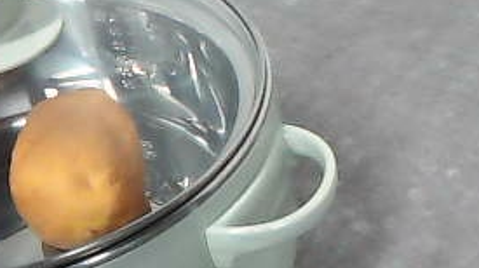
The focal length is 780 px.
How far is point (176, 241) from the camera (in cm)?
30.1
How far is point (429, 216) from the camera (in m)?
0.480
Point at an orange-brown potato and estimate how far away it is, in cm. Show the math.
Location: (77, 171)
Endpoints: (11, 189), (140, 146)
Apparent size = sqrt((140 - 11)**2 + (189 - 146)**2) = 136 px
Physical size ~ 6.2 cm
Distance = focal length * physical size / apparent size = 780 * 6.2 / 136 = 35.6 cm
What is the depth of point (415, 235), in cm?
47.0
